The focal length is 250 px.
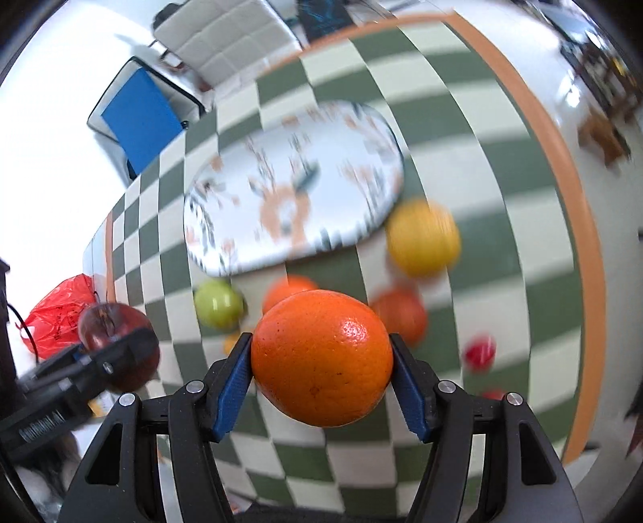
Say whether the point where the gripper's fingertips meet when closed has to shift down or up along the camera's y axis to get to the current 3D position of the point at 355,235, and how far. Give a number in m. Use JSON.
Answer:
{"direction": "up", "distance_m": 0.070}

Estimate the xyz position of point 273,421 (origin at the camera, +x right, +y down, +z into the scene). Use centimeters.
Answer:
(-5.6, 18.1, 26.0)

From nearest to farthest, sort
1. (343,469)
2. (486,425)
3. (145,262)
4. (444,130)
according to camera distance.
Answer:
1. (486,425)
2. (444,130)
3. (343,469)
4. (145,262)

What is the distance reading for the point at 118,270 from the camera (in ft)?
1.39

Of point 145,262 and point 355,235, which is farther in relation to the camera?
point 145,262

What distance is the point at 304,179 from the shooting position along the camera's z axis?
24.1cm

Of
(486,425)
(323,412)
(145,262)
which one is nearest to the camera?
(486,425)

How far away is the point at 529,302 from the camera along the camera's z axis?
163 mm

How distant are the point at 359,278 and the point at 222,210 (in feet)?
0.60

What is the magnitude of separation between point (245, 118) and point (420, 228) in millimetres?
281

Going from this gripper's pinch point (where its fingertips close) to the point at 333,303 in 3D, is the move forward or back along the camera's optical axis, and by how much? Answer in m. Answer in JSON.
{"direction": "back", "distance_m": 0.035}

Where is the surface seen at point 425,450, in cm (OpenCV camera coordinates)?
(11.1, 18.5, 19.3)

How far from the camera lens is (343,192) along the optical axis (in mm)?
222

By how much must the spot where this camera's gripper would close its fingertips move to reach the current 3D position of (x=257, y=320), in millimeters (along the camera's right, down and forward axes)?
(-70, 17, 139)

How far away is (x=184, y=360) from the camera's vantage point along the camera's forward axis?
32.1cm

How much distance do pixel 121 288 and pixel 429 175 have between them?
586 mm

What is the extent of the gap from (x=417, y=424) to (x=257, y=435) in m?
0.29

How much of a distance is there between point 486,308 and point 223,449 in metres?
0.40

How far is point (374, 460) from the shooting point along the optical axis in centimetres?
21.2

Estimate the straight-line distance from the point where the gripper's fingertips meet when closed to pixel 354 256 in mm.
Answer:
116

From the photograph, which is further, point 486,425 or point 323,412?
point 323,412

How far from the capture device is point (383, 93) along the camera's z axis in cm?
21.6

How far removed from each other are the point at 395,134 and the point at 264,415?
0.35m

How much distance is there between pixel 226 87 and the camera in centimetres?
72.5

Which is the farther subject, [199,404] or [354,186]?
[354,186]

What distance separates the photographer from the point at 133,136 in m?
0.67

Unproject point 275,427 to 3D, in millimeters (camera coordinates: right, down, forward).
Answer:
(-54, 189, 259)
